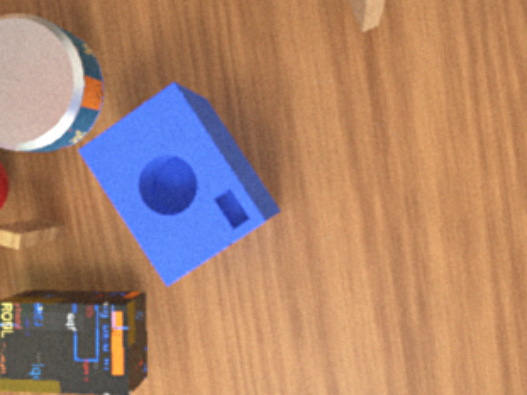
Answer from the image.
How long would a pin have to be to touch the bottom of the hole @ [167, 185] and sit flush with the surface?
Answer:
Approximately 23 mm
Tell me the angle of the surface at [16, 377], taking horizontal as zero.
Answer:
Approximately 0°
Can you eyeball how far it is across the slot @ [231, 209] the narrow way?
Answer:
Approximately 11 mm
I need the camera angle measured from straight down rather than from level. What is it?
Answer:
Approximately 9°
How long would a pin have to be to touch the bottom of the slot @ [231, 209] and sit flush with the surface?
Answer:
Approximately 10 mm
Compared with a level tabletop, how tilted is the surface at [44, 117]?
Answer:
Approximately 0°
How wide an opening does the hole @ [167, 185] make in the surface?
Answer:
Approximately 33 mm
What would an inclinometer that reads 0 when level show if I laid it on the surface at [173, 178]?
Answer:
Approximately 0°
